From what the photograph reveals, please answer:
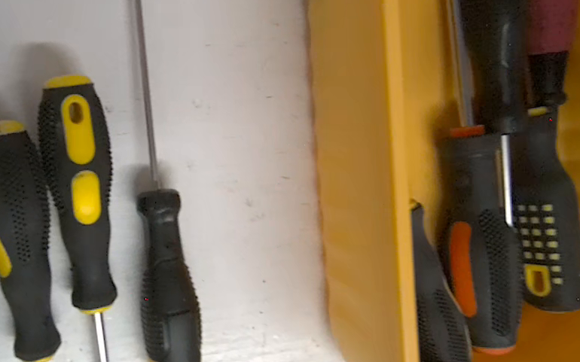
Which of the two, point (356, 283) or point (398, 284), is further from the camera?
point (356, 283)

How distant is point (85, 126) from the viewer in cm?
16.4

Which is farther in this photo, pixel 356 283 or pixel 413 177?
pixel 413 177

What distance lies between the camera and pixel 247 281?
0.228 metres

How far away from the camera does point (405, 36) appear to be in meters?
0.260

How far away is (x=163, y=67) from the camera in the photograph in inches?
7.95

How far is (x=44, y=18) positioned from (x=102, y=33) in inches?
0.90

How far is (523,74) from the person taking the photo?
27.2 cm

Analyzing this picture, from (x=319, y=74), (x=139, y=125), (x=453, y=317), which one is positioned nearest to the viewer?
(x=139, y=125)

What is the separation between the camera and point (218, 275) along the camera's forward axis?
0.221 metres

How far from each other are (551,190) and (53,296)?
0.231 metres

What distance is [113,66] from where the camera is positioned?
191mm

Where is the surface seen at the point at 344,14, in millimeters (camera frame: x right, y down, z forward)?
(18, -58, 200)

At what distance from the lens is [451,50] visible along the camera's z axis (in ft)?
0.893

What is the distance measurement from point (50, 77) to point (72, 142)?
0.034m

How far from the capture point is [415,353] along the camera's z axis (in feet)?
0.621

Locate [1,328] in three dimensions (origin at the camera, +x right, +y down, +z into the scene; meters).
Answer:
(-0.110, 0.054, 0.174)

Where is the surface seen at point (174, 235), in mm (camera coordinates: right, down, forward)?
(-45, 20, 193)

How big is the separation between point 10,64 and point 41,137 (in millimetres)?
32

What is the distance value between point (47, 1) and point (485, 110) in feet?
0.670

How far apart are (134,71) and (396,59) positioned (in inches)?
3.77

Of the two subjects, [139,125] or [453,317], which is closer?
[139,125]

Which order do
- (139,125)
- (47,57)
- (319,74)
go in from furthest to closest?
(319,74)
(139,125)
(47,57)
